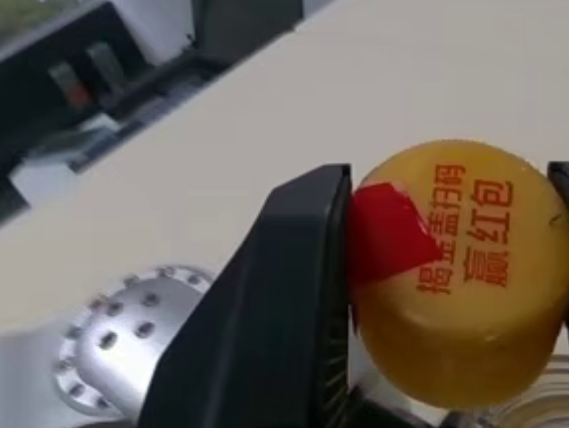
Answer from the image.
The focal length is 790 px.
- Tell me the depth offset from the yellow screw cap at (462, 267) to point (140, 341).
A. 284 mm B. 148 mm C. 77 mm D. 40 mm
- B. 148 mm
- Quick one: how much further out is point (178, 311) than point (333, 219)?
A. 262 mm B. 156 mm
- B. 156 mm
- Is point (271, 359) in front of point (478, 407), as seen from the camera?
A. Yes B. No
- A. Yes
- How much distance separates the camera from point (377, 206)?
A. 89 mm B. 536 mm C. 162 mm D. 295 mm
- A. 89 mm
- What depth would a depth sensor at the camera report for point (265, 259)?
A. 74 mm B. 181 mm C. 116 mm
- A. 74 mm
